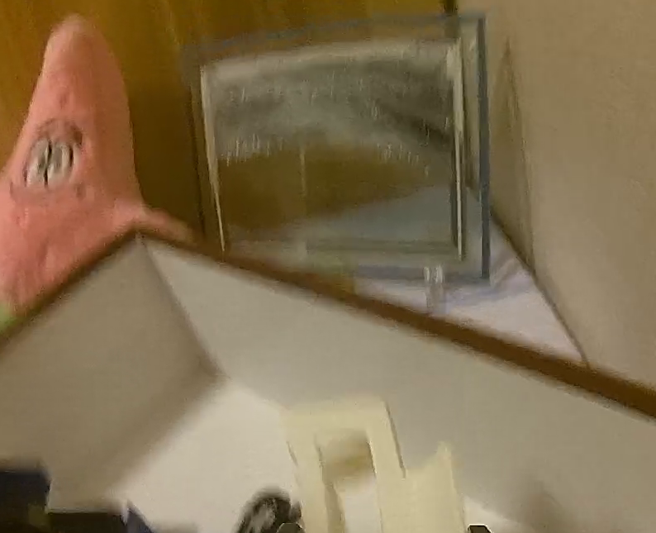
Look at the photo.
Not the pixel distance, the real one: how far is the surface at 267,70 from the surface at 126,391? 23 centimetres
whether the surface at 549,49 is farther from the viewer than the surface at 159,285 no
What's the z-distance of the surface at 126,391 from the camera? 36 centimetres
For this image, is the camera closer to the surface at 267,70 or not, when compared with the surface at 62,344? no
What distance is there between the surface at 549,49 and the surface at 345,10? 18 centimetres
Let me know the depth of the surface at 506,229. 45 centimetres
Estimate depth: the surface at 345,10. 44 centimetres
Work out how far the surface at 62,344 is from the surface at 159,285. 7 centimetres
